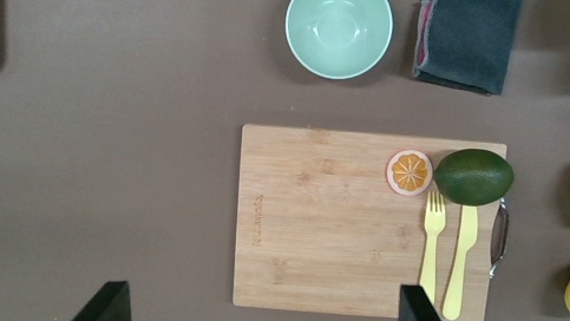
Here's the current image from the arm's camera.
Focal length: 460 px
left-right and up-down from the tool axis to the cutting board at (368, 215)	right: 4 in and down: 4 in
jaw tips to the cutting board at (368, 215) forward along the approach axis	16 in
